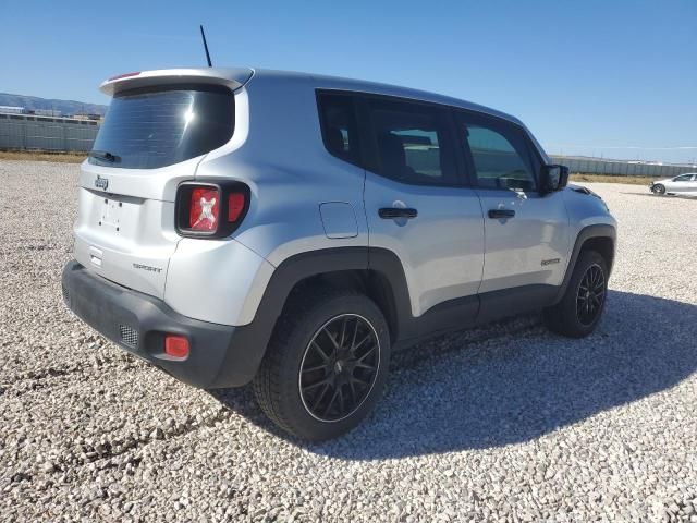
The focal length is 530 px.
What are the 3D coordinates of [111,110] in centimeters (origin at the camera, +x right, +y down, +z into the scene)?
(-137, -87, 306)

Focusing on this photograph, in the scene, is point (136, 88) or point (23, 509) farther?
point (136, 88)

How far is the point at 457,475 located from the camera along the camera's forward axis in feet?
8.59

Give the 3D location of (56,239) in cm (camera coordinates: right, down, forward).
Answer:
(-423, -32, 767)

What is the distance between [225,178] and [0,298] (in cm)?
367

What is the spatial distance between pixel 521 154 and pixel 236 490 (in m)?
3.09

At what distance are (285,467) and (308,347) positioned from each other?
59 cm

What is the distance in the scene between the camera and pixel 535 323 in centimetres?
506

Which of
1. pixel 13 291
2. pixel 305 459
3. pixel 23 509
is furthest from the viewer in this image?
pixel 13 291

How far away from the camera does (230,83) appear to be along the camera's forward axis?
2.50 meters

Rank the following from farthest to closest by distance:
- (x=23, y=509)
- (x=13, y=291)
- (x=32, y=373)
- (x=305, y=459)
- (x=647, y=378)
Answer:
(x=13, y=291) > (x=647, y=378) > (x=32, y=373) > (x=305, y=459) > (x=23, y=509)

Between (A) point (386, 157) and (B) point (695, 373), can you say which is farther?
(B) point (695, 373)

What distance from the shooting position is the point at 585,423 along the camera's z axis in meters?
3.21

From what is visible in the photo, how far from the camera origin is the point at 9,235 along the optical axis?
7.62 m

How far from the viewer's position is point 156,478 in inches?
95.9

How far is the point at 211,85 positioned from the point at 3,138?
3790 cm

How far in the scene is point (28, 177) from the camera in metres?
17.7

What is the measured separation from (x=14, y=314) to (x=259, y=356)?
3.04m

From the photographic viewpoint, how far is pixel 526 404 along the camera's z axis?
11.1 ft

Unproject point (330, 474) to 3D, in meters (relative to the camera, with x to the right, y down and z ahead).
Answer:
(-0.09, 1.03, 2.57)

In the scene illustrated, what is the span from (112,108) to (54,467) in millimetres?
1922

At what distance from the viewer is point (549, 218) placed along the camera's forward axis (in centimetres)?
404

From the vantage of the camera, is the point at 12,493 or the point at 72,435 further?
the point at 72,435
